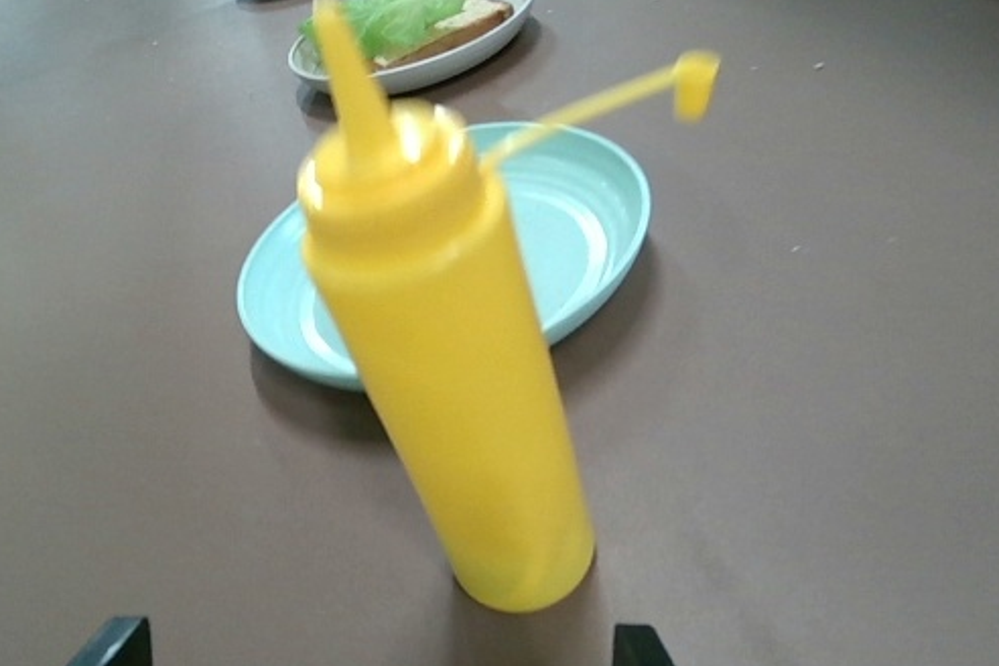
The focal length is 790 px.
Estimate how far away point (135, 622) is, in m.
0.145
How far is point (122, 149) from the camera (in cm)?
64.5
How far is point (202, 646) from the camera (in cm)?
26.8
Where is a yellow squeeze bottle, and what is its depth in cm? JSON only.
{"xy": [411, 258], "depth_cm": 15.5}
